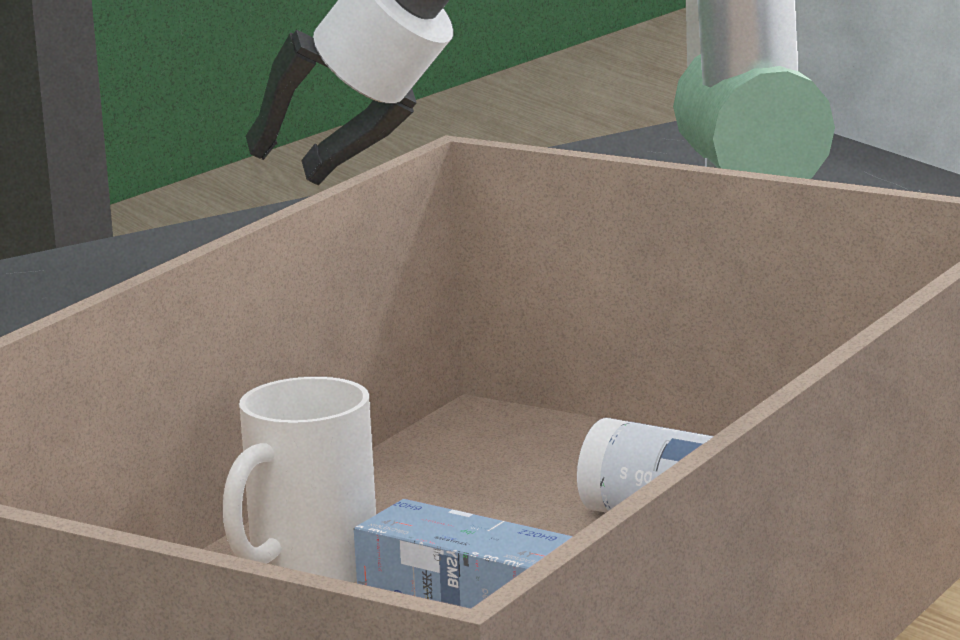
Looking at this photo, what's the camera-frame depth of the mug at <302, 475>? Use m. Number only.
1.50
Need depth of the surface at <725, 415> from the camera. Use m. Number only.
1.70
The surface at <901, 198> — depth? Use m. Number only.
1.60
